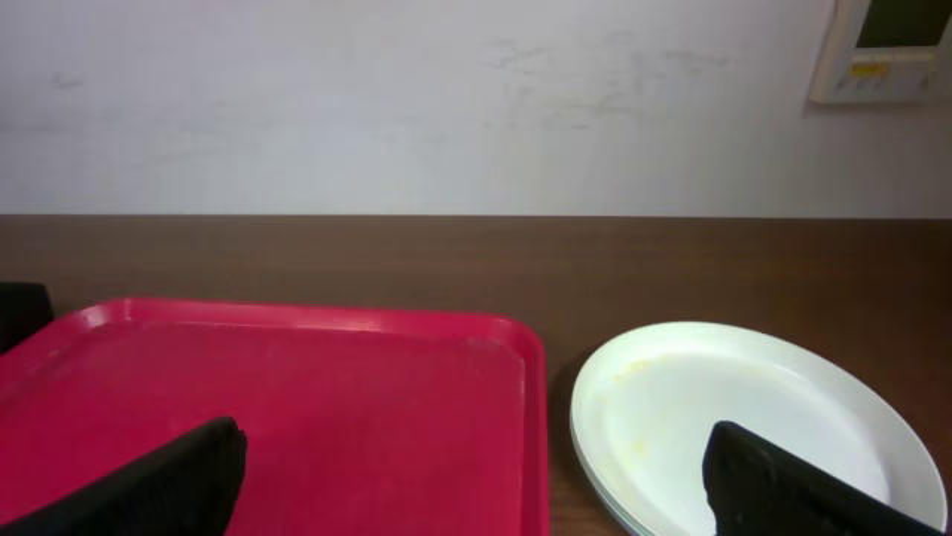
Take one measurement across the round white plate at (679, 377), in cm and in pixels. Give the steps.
True span: about 18.4 cm
Opposite edges: (573, 431), (906, 423)
Span in pixels = sqrt((906 - 573)^2 + (431 - 423)^2) = 333 px
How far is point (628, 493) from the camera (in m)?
0.261
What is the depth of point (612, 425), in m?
0.303
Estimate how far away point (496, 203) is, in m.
0.624
